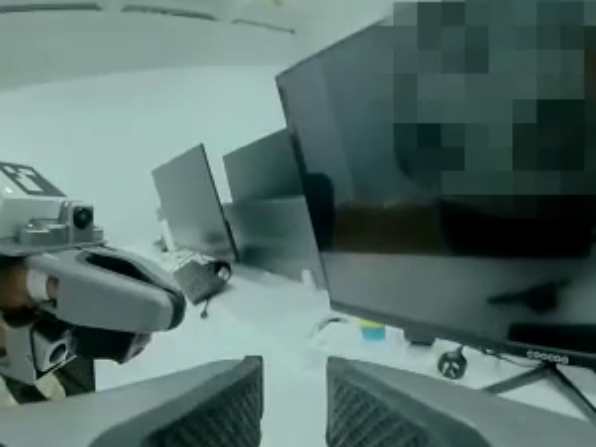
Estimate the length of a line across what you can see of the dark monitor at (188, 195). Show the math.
True span ≈ 36.1 cm
Endpoints: (176, 158), (207, 255)
Span in the image = √((207 - 176)² + (255 - 158)²) = 102 px
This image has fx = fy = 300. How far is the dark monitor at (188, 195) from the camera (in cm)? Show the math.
Distance = focal length × true span / span in the image = 300 × 36.1 / 102 = 106.2 cm
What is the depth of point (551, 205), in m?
0.212
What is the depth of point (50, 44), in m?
2.497
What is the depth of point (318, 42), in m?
4.082
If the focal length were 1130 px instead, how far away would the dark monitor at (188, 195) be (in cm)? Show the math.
Distance = focal length × true span / span in the image = 1130 × 36.1 / 102 = 399.9 cm
